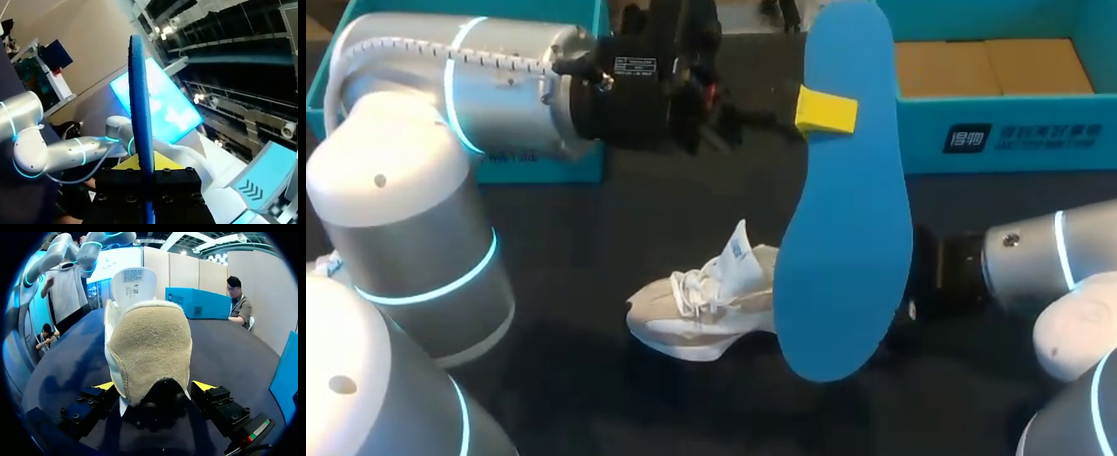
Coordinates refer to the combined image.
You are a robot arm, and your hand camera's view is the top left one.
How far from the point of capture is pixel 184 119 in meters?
1.691

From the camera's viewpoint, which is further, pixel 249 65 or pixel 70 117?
pixel 249 65

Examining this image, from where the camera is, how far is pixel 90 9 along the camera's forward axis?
1897 millimetres

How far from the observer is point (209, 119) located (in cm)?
892.0

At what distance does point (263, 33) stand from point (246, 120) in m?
4.014

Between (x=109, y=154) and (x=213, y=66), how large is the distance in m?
7.369

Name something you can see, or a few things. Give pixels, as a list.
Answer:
- insole (140, 133)

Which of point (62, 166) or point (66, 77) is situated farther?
point (66, 77)

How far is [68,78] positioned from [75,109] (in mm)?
441

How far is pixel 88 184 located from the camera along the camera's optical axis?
44.48 inches

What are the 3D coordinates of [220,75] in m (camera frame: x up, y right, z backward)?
(1.607, 3.319, -6.839)

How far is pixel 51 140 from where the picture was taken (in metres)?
0.778

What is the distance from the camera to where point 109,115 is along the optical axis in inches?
79.61

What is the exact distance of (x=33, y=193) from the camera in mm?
421

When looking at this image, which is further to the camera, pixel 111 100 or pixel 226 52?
pixel 226 52

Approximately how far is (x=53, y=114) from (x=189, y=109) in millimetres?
1770

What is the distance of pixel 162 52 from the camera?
870.5 centimetres

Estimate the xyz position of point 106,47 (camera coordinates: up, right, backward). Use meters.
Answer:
(0.874, -0.588, -2.039)
